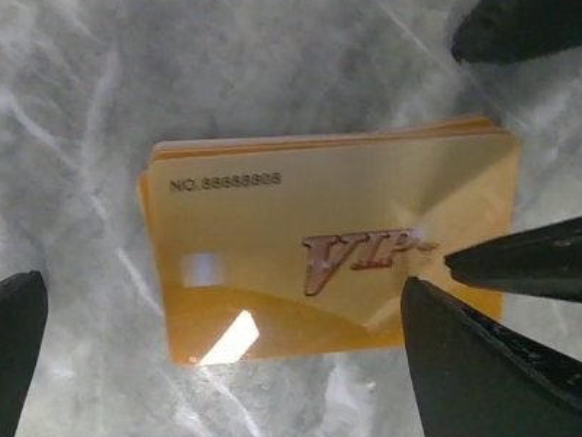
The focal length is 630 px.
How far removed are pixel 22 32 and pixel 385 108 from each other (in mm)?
84

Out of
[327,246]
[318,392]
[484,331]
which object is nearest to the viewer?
[484,331]

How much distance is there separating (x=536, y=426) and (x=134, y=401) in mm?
116

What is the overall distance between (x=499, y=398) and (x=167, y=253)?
3.21 inches

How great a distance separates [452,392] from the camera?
0.373 ft

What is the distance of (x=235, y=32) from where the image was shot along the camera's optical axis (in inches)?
5.46

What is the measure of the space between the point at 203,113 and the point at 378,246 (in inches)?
2.05

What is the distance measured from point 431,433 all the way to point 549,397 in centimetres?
4.9

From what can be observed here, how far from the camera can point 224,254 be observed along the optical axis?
0.15 meters

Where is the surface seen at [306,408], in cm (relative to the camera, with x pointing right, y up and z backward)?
(0.4, -5.4, -17.8)

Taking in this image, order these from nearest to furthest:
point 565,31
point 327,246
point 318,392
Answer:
1. point 565,31
2. point 327,246
3. point 318,392

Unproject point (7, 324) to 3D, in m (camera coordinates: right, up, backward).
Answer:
(-0.057, -0.021, -0.122)

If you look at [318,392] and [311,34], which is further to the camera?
[318,392]

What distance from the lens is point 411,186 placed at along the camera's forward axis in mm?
150

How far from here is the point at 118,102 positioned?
14.0 centimetres

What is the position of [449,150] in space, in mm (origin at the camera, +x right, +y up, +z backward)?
(36, 16, -148)

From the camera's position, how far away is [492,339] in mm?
105

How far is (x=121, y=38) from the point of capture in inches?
5.33

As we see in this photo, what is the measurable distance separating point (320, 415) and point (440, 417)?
6.6 cm

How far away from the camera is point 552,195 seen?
0.542 ft

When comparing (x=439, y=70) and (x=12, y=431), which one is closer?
(x=12, y=431)

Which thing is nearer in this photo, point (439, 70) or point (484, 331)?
point (484, 331)

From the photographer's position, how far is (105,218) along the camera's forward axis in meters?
0.15
